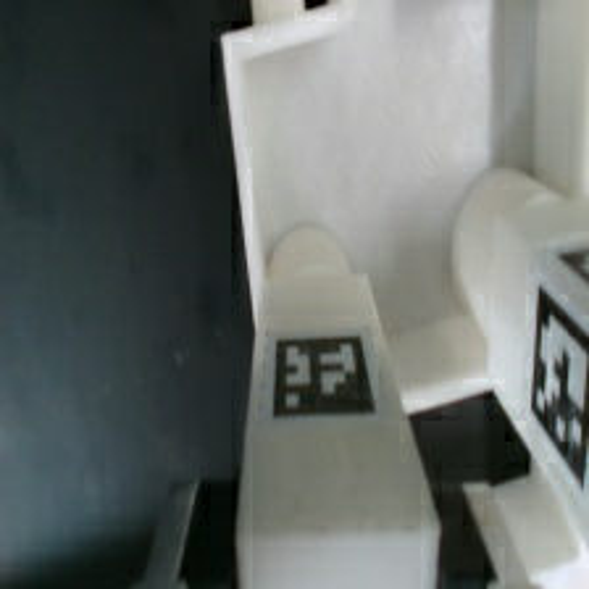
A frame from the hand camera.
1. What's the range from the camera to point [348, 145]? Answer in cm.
14.1
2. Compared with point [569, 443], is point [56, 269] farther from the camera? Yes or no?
Yes.
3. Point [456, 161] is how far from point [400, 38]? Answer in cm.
3.1
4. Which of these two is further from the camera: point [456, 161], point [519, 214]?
point [456, 161]
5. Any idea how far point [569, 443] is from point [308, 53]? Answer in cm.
9.4
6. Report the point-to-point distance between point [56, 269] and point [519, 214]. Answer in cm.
14.8
